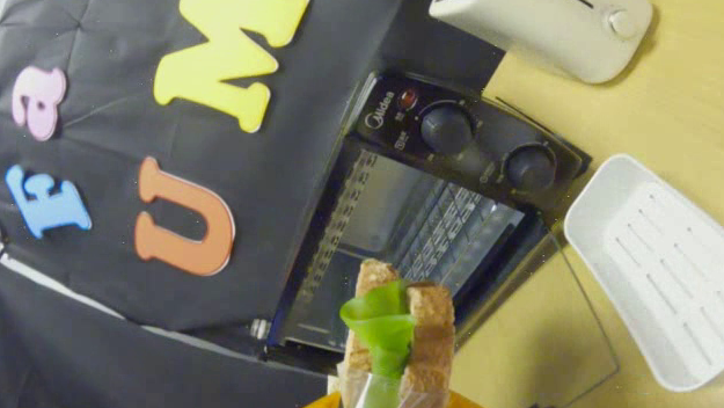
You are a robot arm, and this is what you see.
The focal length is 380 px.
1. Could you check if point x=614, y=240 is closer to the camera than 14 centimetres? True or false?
false
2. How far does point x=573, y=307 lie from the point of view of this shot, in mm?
It's 227 millimetres away.
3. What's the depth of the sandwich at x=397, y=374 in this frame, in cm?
Depth: 10 centimetres.
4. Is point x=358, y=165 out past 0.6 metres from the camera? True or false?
false
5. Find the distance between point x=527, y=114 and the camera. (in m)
Maybe 0.40 metres.
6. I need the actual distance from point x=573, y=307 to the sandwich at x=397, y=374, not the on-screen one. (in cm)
Looks like 19 centimetres.
